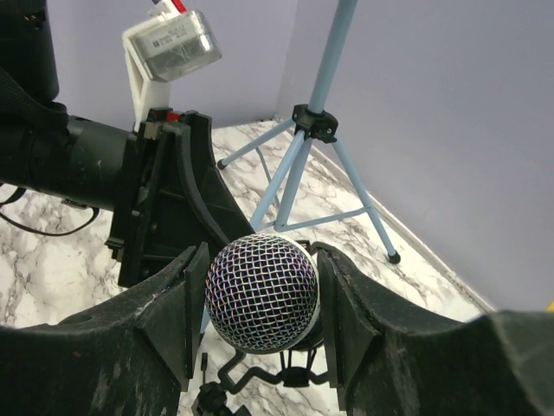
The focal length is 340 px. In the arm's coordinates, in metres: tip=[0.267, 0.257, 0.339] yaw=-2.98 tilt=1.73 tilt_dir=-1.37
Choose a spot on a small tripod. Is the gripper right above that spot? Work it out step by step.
Small tripod: pixel (312, 121)
Where the gripper would land: (266, 255)
Offset right in the picture ≈ 0.060 m
Offset up in the picture ≈ 0.281 m
Picture right, in the arm's axes = (cos(yaw), sin(yaw)) = (cos(-2.98), sin(-2.98)) = (-0.987, -0.161)
Picture up, in the arm's axes = (-sin(yaw), cos(yaw)) = (0.161, -0.987)
Move = offset right × picture right + offset up × picture up = 0.060 × (-0.987, -0.161) + 0.281 × (0.161, -0.987) = (-0.014, -0.287) m
Target = tip + move = (0.267, 0.257) + (-0.014, -0.287) = (0.253, -0.030) m
Length of the move = √((-0.014)² + (-0.287)²) = 0.287 m
Lined up (within 0.02 m)? 0.287 ≥ 0.02, so no
